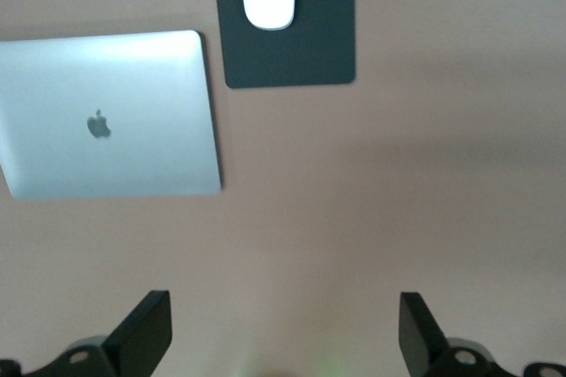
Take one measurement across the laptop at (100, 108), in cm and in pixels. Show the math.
Actual size ≈ 21.6 cm
Endpoints: (96, 36), (105, 196)
Size in the image = sqrt((105 - 96)^2 + (196 - 36)^2) = 160 px
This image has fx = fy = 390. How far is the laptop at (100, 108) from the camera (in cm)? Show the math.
Distance = focal length * actual size / size in the image = 390 * 21.6 / 160 = 52.6 cm
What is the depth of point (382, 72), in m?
0.481
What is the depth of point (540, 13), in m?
0.453
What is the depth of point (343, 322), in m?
0.613
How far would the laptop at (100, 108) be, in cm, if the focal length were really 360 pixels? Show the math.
Distance = focal length * actual size / size in the image = 360 * 21.6 / 160 = 48.6 cm
